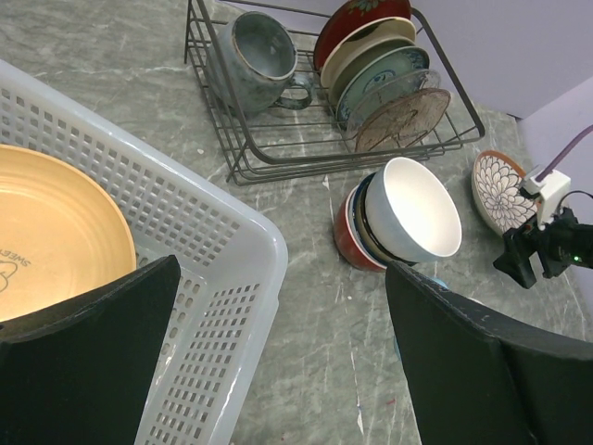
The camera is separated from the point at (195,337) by 33 centimeters.
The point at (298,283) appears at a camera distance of 43 centimeters.
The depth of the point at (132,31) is 45 centimeters.
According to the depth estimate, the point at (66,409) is 8 centimeters from the camera.
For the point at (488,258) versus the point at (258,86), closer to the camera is the point at (258,86).
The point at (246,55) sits 41 centimeters from the camera.
